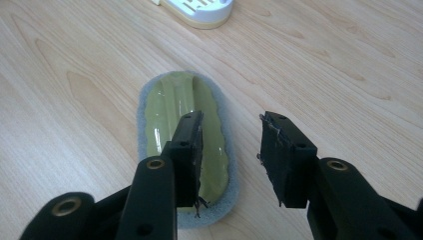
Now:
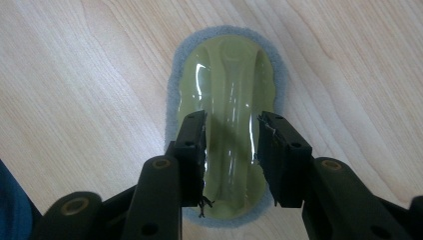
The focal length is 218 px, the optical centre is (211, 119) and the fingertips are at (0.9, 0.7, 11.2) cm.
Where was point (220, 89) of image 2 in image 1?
[172, 106]
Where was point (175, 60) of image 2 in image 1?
[140, 98]
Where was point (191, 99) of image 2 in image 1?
[154, 119]
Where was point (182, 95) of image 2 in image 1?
[147, 119]
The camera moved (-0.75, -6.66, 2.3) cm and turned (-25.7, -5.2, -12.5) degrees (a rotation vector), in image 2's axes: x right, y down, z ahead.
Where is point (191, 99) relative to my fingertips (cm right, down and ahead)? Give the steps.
In image 1: (154, 119)
Lens distortion: small
Without the rotation = (154, 119) rotated by (25.7, 5.2, 12.5) degrees = (182, 4)
Shift in y = 4 − 99 = -95 px
Pixels from centre = 4 − 119 = -115 px
Depth = (focal length × move down − pixels from centre × move ahead) ÷ shift = (218 × (-6.66) − (-115) × 2.3) ÷ (-95) = (-1451.88 − (-264.5)) ÷ (-95) = -1187.38 ÷ (-95) = 12.5 cm
Right of the camera = (x − centre x) × depth ÷ focal length = (191 − 211) × 12.5 ÷ 218 = -1.1 cm
Down from the camera = (y − centre y) × depth ÷ focal length = (99 − 119) × 12.5 ÷ 218 = -1.1 cm
Offset = (right, down, depth) − fingertips = (-1.1, -1.1, 12.5) − (0.9, 0.7, 11.2) = (-2.0, -1.8, 1.3) cm
Between the fingers? no
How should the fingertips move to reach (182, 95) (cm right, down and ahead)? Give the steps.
In image 1: (147, 119)
Lens distortion: small
Without the rotation = (147, 119) rotated by (25.7, 5.2, 12.5) degrees = (175, 2)
Shift in y = 2 − 95 = -93 px
Pixels from centre = 2 − 119 = -117 px
Depth = (focal length × move down − pixels from centre × move ahead) ÷ shift = (218 × (-6.66) − (-117) × 2.3) ÷ (-93) = (-1451.88 − (-269.1)) ÷ (-93) = -1182.78 ÷ (-93) = 12.7 cm
Right of the camera = (x − centre x) × depth ÷ focal length = (182 − 211) × 12.7 ÷ 218 = -1.7 cm
Down from the camera = (y − centre y) × depth ÷ focal length = (95 − 119) × 12.7 ÷ 218 = -1.4 cm
Offset = (right, down, depth) − fingertips = (-1.7, -1.4, 12.7) − (0.9, 0.7, 11.2) = (-2.6, -2.1, 1.5) cm
Between the fingers? no
